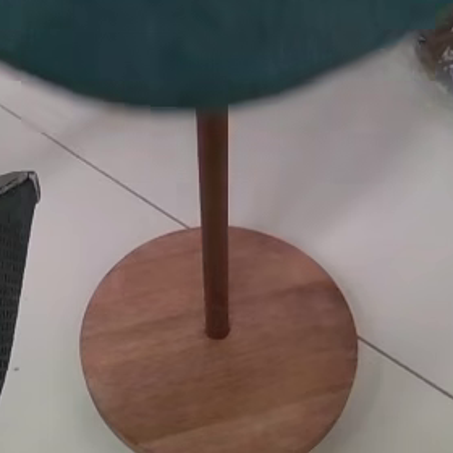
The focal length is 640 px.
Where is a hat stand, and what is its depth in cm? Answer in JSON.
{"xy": [228, 392], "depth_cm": 31.2}
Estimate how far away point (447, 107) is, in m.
0.490
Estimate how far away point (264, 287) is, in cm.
35.7
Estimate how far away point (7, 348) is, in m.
0.089
